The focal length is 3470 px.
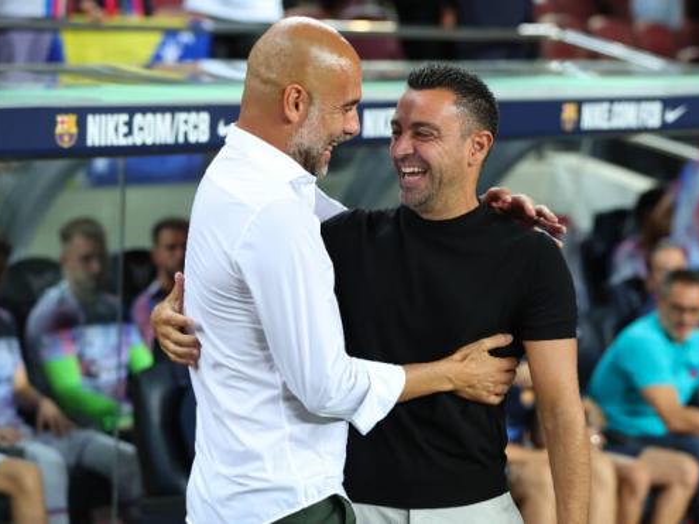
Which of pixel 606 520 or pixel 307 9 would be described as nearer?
pixel 606 520

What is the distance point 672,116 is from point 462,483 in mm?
5545

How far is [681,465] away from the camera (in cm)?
1252

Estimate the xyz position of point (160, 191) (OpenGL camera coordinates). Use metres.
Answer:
(-0.65, 0.24, -11.91)

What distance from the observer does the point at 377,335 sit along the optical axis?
22.5ft

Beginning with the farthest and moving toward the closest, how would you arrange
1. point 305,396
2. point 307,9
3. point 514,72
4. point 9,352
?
point 307,9, point 514,72, point 9,352, point 305,396

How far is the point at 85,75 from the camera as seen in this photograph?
11456 mm

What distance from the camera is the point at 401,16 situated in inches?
699

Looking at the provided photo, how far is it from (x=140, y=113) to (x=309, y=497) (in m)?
3.37

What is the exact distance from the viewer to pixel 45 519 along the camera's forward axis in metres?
10.7

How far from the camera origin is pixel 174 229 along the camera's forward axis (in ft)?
39.0

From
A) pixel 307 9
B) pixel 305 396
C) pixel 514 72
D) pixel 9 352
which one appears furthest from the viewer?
pixel 307 9

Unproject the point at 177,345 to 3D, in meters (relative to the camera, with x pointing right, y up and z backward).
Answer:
(-0.32, -0.16, -6.52)

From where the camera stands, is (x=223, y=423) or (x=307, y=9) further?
(x=307, y=9)

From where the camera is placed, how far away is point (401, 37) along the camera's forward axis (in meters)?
16.1

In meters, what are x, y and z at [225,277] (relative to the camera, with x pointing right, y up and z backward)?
(-0.22, -0.03, -6.12)

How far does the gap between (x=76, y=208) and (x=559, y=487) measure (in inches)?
191

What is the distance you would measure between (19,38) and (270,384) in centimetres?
736

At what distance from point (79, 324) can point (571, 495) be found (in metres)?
4.64

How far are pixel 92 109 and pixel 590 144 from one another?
673 cm

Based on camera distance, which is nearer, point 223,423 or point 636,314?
point 223,423

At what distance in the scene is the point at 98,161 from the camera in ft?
37.7

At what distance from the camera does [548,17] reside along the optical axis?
2260 cm
